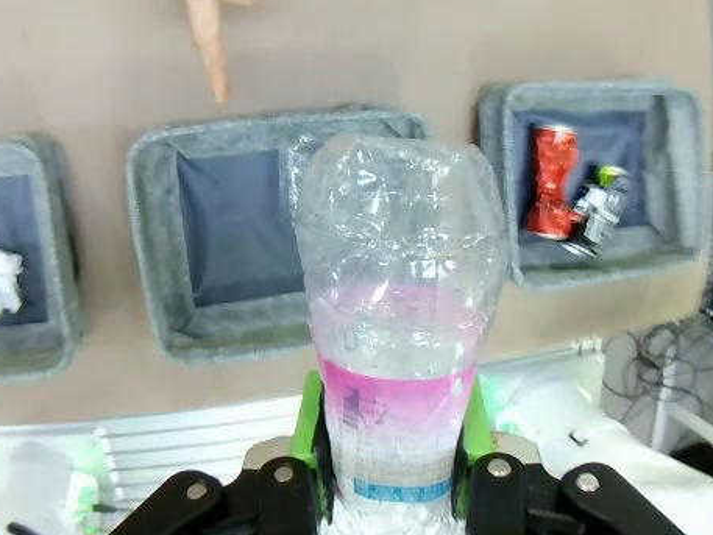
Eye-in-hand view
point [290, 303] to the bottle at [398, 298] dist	51.6 cm
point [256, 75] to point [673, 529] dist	54.7 cm
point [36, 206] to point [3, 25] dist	19.6 cm
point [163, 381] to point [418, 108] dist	41.4 cm
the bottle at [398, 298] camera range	10.3 cm
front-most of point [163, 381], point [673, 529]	point [673, 529]
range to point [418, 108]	59.7 cm
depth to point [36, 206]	51.7 cm
